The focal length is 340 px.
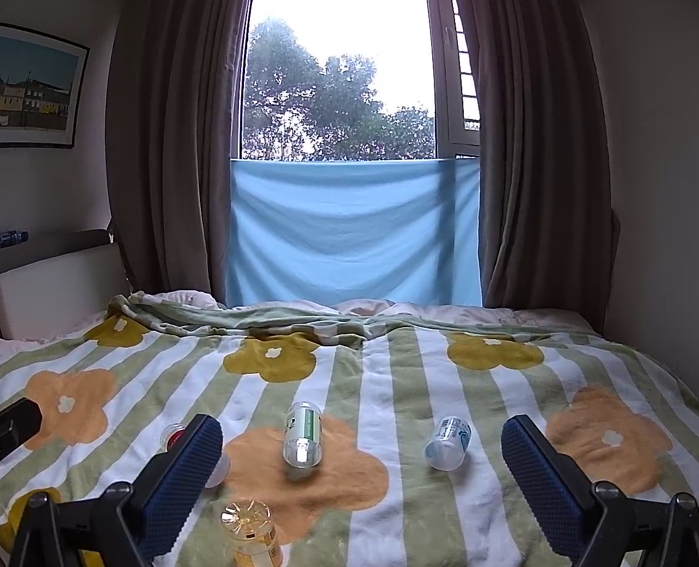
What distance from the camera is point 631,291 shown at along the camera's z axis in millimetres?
974

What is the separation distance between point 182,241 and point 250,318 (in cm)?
47.6

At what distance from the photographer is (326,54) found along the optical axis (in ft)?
4.109

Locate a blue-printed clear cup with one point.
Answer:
(447, 443)

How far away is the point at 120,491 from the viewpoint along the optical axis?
5.7 cm

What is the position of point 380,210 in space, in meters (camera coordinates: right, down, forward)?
(0.125, -0.306, 1.364)

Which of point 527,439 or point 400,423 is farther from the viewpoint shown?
point 400,423

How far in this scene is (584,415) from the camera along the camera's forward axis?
0.502 meters

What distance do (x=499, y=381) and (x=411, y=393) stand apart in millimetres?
195

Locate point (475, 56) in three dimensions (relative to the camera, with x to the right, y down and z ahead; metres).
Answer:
(0.506, -0.970, 1.089)

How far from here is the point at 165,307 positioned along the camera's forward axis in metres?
0.963

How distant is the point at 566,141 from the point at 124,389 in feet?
5.579

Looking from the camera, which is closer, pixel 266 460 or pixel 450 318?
pixel 266 460

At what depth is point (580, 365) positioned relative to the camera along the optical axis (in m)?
0.620

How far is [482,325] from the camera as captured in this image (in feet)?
3.294

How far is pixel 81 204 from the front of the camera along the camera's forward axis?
1.066m

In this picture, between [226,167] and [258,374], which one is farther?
[226,167]

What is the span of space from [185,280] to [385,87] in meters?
1.166
